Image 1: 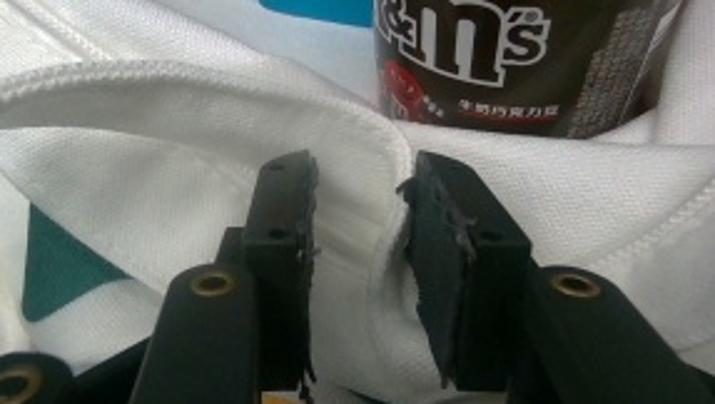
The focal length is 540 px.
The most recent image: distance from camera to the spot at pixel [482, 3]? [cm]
Around 9.4 cm.
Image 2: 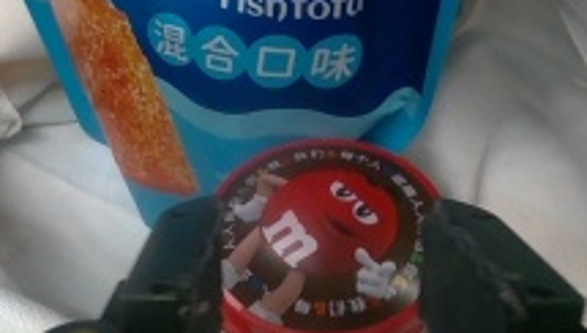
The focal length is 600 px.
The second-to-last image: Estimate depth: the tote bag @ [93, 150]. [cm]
The tote bag @ [93, 150] sits about 9.5 cm away.
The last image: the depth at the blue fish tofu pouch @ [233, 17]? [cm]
15.2 cm, roughly.
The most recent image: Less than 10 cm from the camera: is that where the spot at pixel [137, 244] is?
No.
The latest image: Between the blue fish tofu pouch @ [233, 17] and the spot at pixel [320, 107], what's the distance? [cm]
Around 3.4 cm.
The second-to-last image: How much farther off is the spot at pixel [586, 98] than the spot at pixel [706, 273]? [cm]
It's 2.6 cm farther away.
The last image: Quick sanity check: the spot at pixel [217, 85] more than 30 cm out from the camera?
No.
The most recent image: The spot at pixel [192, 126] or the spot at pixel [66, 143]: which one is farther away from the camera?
Looks like the spot at pixel [66, 143].
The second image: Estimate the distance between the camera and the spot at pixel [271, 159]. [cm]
16.8 cm.
